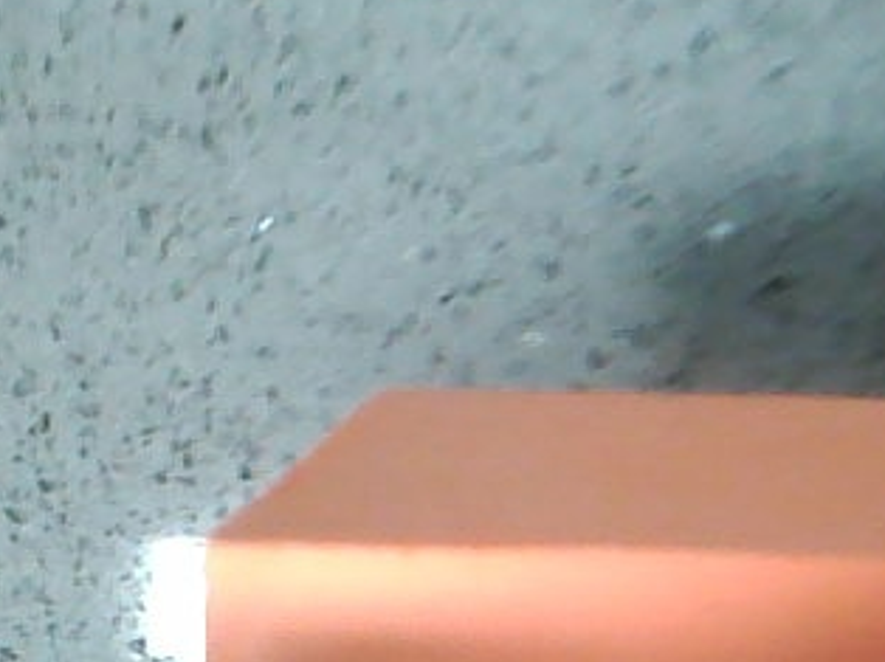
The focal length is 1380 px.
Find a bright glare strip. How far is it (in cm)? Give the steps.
Position in the image: (170, 556)
Edge pixels: (173, 536), (173, 660)
Apparent size = 660 - 536 = 124 px
True size ~ 1.9 cm
Distance from the camera = focal length * true size / apparent size = 1380 * 1.9 / 124 = 21.1 cm
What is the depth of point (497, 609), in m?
0.093
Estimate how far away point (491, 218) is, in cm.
19.9
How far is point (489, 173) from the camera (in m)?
0.199
